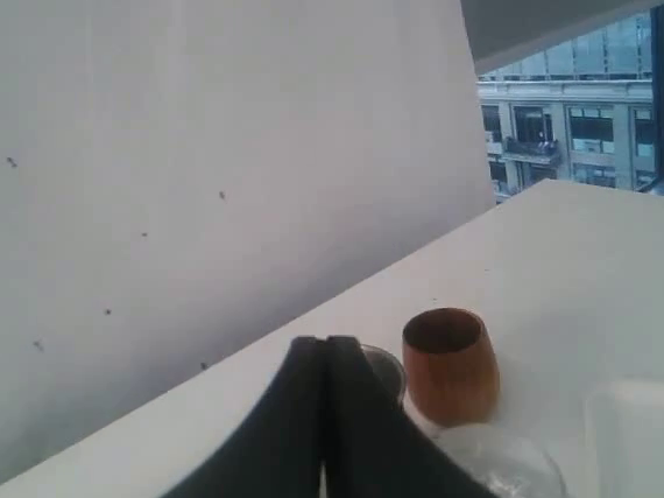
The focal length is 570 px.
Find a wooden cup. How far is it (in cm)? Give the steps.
Position in the image: (431, 369)
Opposite edges: (442, 309), (459, 423)
Size in the image = √((459 − 442)² + (423 − 309)²) = 115 px
Real size ≈ 9.2 cm
Distance = focal length × real size ÷ size in the image = 570 × 9.2 ÷ 115 = 45.6 cm
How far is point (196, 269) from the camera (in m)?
0.66
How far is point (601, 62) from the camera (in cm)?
191.0
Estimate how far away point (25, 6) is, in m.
0.52
